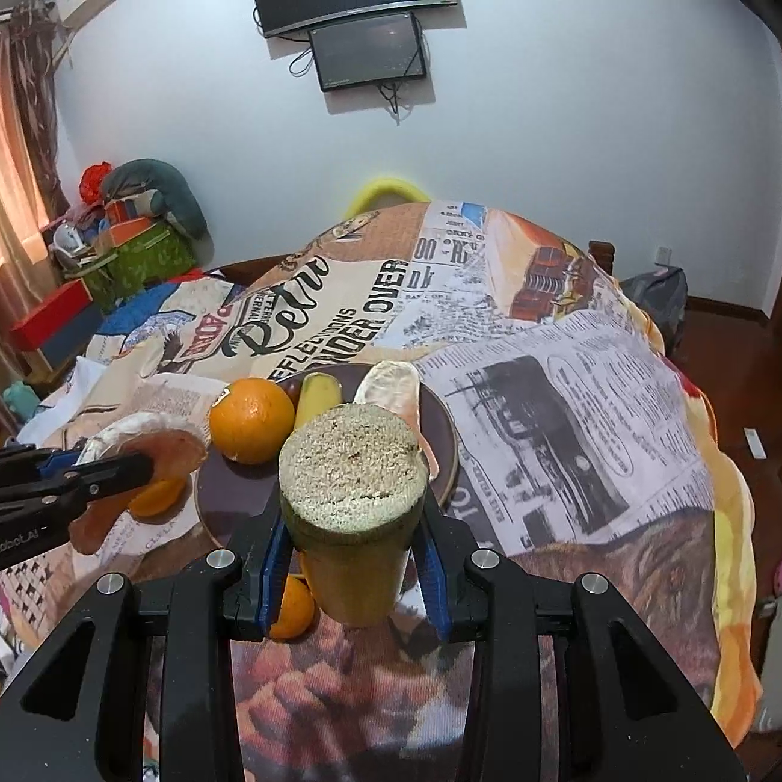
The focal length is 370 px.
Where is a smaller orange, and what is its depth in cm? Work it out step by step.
Position in the image: (254, 416)
Opposite edges: (227, 457), (274, 383)
Span in the image = √((274 - 227)² + (457 - 383)²) = 88 px
Real span ≈ 6.5 cm
Depth = focal length · real span / span in the image = 370 · 6.5 / 88 = 27.3 cm
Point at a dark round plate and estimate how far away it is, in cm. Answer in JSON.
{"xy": [230, 492], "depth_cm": 26.4}
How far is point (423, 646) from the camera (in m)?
0.162
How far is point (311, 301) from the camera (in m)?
0.535
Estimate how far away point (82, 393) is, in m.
0.695
